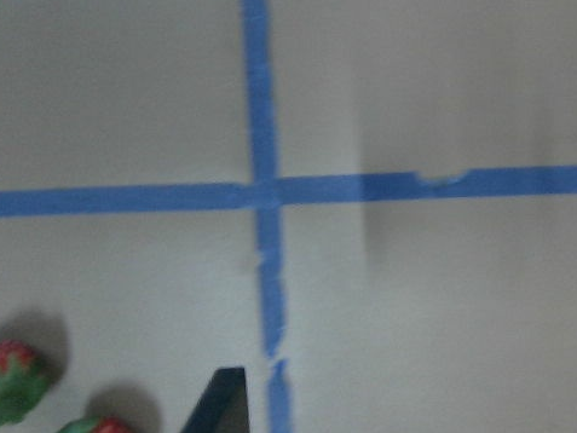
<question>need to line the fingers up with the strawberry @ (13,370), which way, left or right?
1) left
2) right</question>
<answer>1) left</answer>
